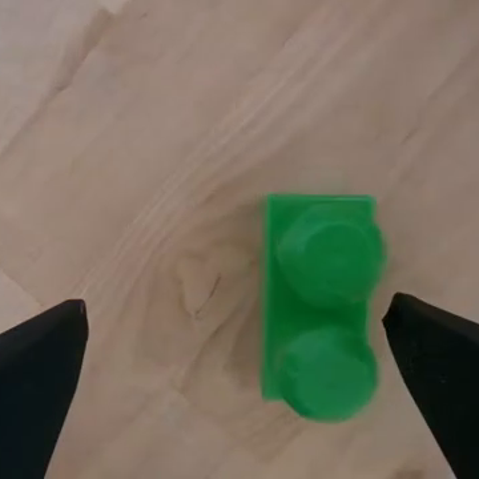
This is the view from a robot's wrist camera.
Can the hand, opened 6.7 cm, get around the green block at (323, 246)? Yes.
What length does the green block at (323, 246) have? 6.2 cm.
